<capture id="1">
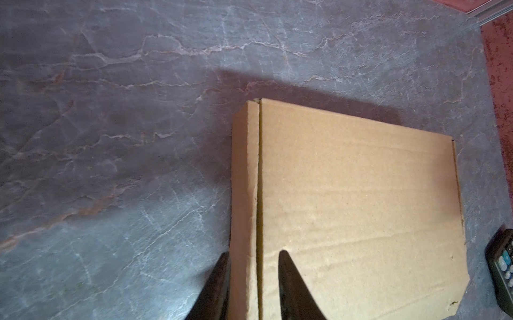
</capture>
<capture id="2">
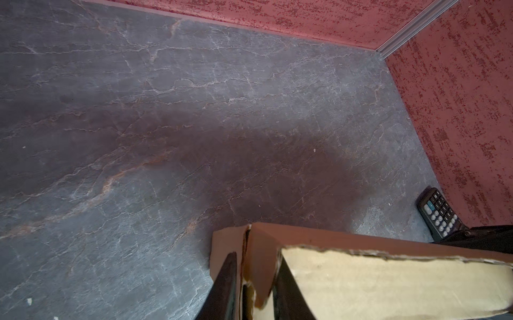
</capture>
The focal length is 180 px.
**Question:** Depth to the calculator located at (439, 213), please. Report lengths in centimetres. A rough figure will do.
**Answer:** 47 centimeters.

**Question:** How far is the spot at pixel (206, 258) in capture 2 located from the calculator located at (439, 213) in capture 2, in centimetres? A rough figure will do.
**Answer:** 60 centimeters.

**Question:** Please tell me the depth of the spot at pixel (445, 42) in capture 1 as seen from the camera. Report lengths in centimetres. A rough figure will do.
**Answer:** 35 centimeters.

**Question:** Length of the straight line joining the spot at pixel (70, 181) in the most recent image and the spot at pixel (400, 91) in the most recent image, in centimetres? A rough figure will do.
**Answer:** 91 centimeters.

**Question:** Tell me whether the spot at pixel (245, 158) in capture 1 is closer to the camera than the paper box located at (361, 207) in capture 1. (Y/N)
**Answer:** Y.

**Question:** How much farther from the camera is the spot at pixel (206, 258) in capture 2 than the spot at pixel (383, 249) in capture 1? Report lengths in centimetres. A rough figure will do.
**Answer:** 8 centimeters.

